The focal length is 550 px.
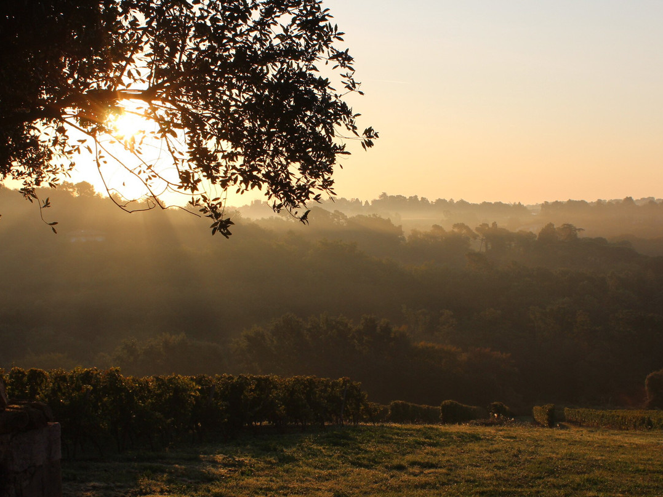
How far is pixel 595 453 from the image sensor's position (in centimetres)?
1416

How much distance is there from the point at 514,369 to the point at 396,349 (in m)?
14.1

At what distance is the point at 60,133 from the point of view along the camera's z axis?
9.90m

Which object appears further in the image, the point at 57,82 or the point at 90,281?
the point at 90,281

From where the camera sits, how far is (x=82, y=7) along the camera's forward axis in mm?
7279

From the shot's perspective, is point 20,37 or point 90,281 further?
point 90,281

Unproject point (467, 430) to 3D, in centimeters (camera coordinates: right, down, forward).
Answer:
(472, 633, 1903)

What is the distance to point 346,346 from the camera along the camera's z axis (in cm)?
4756

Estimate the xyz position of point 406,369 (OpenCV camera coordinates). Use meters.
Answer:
(6.53, 10.57, 47.71)

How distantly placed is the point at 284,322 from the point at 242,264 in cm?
3307

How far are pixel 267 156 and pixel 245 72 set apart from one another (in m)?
1.18

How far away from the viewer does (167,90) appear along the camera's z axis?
7.67 meters

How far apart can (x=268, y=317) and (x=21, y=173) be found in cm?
5842

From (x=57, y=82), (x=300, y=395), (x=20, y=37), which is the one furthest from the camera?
(x=300, y=395)

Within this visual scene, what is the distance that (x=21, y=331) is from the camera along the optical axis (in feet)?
171

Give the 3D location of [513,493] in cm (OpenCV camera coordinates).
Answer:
(320, 432, 966)

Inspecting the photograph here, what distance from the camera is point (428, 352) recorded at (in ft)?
163

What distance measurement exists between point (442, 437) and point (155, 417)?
8.38 m

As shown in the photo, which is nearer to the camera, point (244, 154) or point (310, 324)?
point (244, 154)

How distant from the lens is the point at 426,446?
14545mm

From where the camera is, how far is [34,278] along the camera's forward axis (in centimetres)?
6514

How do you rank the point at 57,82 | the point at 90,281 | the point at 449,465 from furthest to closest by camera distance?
the point at 90,281, the point at 449,465, the point at 57,82

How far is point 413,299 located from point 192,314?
3201 cm
